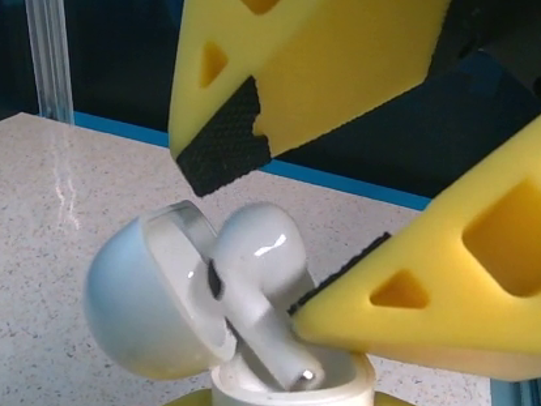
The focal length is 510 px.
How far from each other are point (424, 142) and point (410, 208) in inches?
3.55

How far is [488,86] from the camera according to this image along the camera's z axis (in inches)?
25.05

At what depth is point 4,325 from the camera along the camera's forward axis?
408 mm

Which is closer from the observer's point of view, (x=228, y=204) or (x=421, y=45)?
(x=421, y=45)

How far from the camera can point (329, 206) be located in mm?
646

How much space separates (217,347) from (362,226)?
56.1cm

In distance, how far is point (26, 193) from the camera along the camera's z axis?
595 millimetres

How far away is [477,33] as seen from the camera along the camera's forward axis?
0.11 meters

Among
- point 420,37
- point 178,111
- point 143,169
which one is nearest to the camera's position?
point 178,111

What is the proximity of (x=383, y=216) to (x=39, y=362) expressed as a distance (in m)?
0.42

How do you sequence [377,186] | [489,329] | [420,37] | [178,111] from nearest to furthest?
1. [489,329]
2. [178,111]
3. [420,37]
4. [377,186]

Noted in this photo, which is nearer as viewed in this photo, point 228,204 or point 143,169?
point 228,204

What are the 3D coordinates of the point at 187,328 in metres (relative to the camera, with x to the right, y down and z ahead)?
(-0.010, 0.014, 0.058)

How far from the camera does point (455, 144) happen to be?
68.0 cm

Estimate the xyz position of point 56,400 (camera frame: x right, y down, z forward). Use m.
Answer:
(-0.150, 0.138, 0.350)

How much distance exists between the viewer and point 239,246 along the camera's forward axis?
74 mm

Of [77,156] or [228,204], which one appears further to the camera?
[77,156]

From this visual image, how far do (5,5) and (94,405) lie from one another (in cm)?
62.5

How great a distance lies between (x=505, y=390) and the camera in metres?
0.41

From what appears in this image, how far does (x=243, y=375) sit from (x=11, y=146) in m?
0.73

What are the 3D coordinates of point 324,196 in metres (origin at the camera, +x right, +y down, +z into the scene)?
(0.071, -0.008, 0.670)

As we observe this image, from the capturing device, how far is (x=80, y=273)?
1.566ft

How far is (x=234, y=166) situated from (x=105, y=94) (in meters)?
0.81
